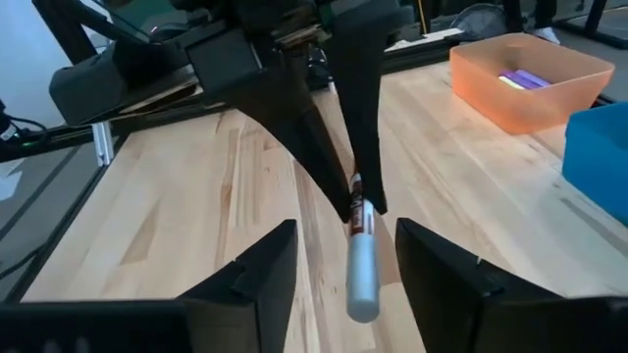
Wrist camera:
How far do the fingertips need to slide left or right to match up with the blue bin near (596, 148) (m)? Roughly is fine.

0.25 to the right

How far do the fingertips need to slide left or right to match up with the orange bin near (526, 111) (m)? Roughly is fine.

0.25 to the right

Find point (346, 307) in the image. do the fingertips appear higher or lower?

higher

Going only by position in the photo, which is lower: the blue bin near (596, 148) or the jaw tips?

the jaw tips

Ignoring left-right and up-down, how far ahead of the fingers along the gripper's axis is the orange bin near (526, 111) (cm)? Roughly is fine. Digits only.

30

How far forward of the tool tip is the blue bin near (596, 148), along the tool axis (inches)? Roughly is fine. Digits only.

7

